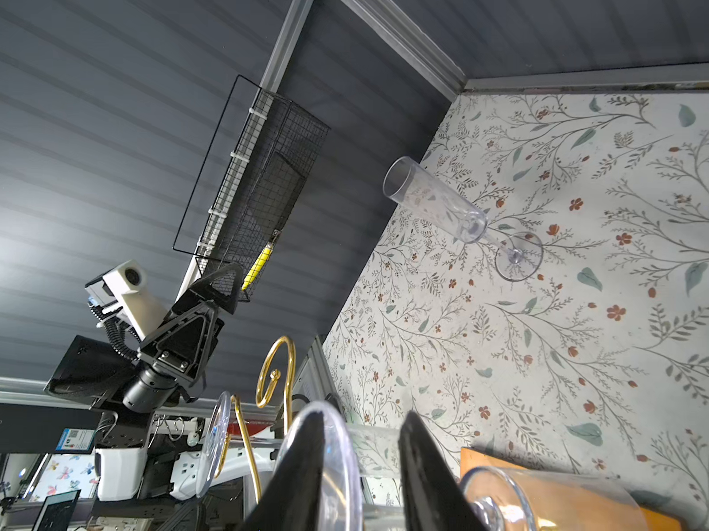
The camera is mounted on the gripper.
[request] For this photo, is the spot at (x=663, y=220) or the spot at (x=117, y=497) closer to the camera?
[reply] the spot at (x=663, y=220)
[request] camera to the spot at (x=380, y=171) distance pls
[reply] approximately 76 centimeters
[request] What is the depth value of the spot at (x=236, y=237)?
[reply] approximately 69 centimeters
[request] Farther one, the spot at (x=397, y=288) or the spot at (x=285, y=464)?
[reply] the spot at (x=397, y=288)
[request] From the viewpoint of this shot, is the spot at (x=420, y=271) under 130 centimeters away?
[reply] yes
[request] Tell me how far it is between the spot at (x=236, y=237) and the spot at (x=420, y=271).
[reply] approximately 42 centimeters
